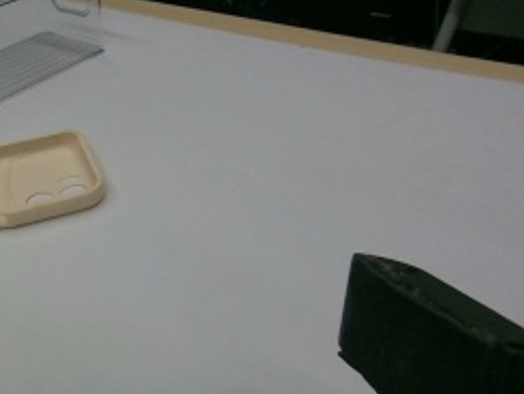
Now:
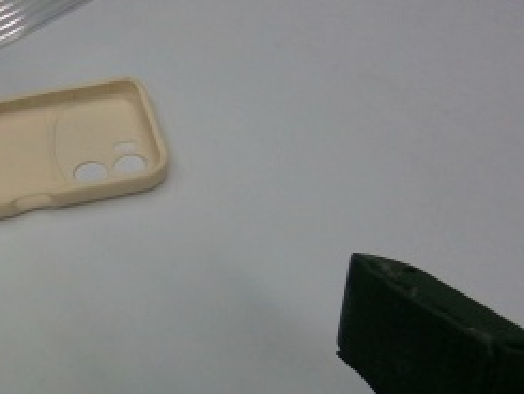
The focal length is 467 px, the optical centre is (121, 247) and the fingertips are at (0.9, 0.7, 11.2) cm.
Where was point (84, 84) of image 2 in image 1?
[32, 137]
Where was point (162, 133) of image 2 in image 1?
[99, 165]
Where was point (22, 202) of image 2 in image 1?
out of view
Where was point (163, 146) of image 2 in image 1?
[99, 174]
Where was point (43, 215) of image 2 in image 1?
[0, 234]
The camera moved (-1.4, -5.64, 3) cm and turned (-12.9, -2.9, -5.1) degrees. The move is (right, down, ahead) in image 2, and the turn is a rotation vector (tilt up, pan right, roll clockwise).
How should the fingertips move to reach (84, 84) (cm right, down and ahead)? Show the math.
Match in image 1: (32, 137)
Lens distortion: small
Without the rotation = (32, 137) rotated by (12.9, 2.9, 5.1) degrees = (66, 12)
Shift in y = 12 - 84 = -72 px
Pixels from centre = 12 - 247 = -235 px
Depth = (focal length · move down - pixels from centre · move ahead) / shift = (467 · (-5.64) - (-235) · 3) / (-72) = (-2633.88 - (-705)) / (-72) = -1928.88 / (-72) = 26.8 cm
Right of the camera = (x - centre x) · depth / focal length = (84 - 121) · 26.8 / 467 = -2.1 cm
Down from the camera = (y - centre y) · depth / focal length = (84 - 247) · 26.8 / 467 = -9.4 cm
From the fingertips = (right, down, depth) - fingertips = (-2.1, -9.4, 26.8) - (0.9, 0.7, 11.2) = (-3.0, -10.1, 15.6) cm
Would the fingertips close on that exact spot? no
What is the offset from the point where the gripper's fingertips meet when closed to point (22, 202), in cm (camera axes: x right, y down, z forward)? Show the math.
Match in image 1: out of view, so can't triangulate
Depth by eye ≈ 22.8 cm
Right of the camera = (x - centre x) · depth / focal length = (22 - 121) · 22.8 / 467 = -4.8 cm
Down from the camera = (y - centre y) · depth / focal length = (202 - 247) · 22.8 / 467 = -2.2 cm
From the fingertips = (right, down, depth) - fingertips = (-4.8, -2.2, 22.8) - (0.9, 0.7, 11.2) = (-5.7, -2.9, 11.6) cm
Would the fingertips close on that exact spot? no
